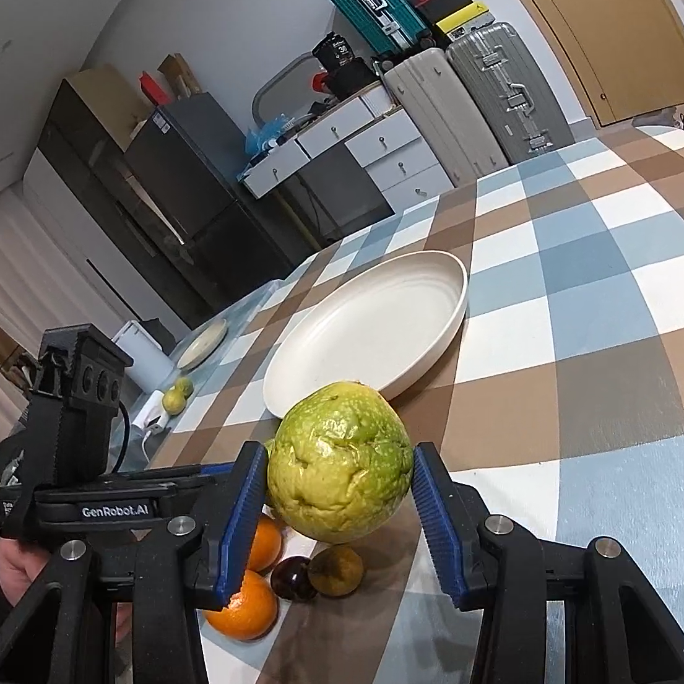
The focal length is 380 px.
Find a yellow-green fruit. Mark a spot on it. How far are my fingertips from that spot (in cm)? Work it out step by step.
Where the fingertips would meet: pixel (341, 465), depth ~ 12.9 cm
Yellow-green fruit: pixel (342, 461), depth ~ 10.5 cm
Forward = object depth - fingertip depth = 10.5 - 12.9 = -2.4 cm
Right of the fingertips ~ 0.0 cm
Down from the fingertips ~ -0.8 cm
Distance = sqrt(forward**2 + right**2 + down**2) = sqrt((-2.4)**2 + 0.0**2 + (-0.8)**2) = 2.5 cm
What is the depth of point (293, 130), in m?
1.765
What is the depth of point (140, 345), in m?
1.126
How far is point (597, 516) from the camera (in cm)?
11.7
